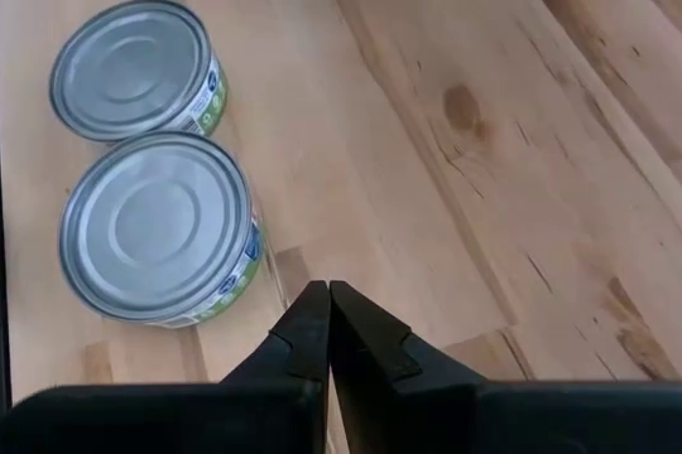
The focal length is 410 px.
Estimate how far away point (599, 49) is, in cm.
20.2
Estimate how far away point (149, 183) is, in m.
0.182
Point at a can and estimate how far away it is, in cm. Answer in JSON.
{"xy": [138, 80], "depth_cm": 20.2}
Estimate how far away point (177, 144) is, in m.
0.186
